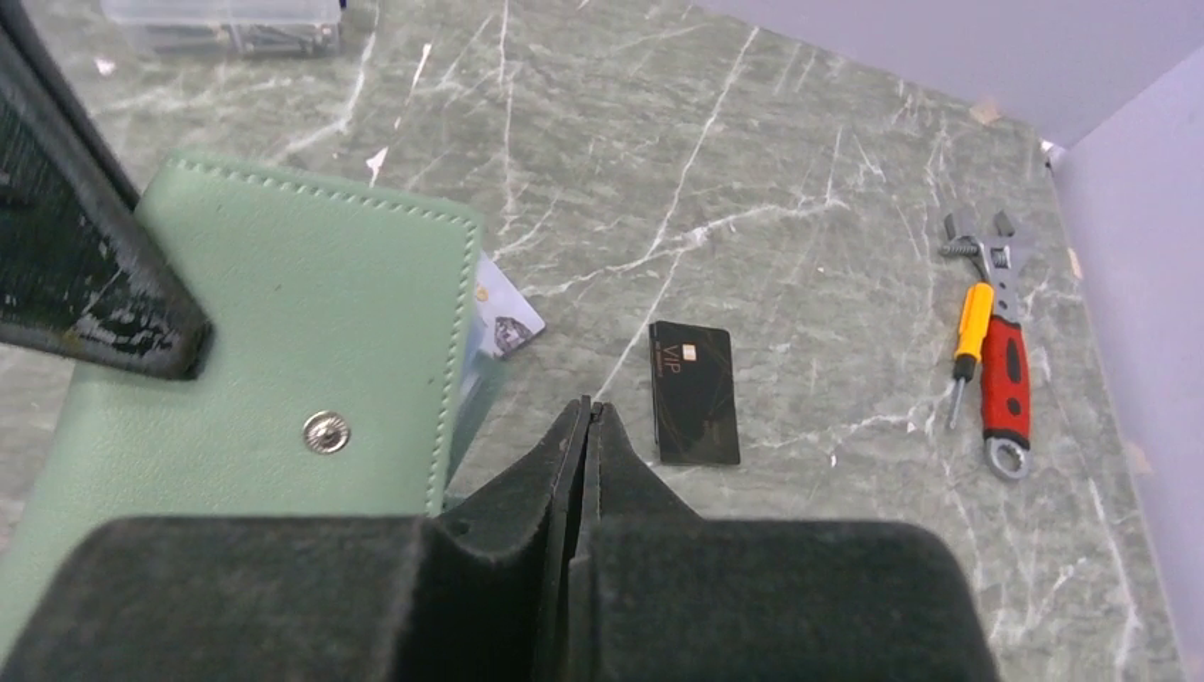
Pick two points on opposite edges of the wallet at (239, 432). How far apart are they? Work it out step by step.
True span ≈ 7.1 cm
Edge pixels: (67, 397), (447, 475)
Apparent span = sqrt((447 - 67)^2 + (475 - 397)^2) = 388 px
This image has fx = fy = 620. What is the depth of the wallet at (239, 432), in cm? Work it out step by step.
Distance from the camera = focal length * true span / apparent span = 620 * 7.1 / 388 = 11.3 cm
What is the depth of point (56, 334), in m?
0.11
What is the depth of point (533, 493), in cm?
8.8
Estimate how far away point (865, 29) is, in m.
0.59
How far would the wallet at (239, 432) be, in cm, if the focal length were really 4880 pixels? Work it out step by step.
Distance from the camera = focal length * true span / apparent span = 4880 * 7.1 / 388 = 89.3 cm
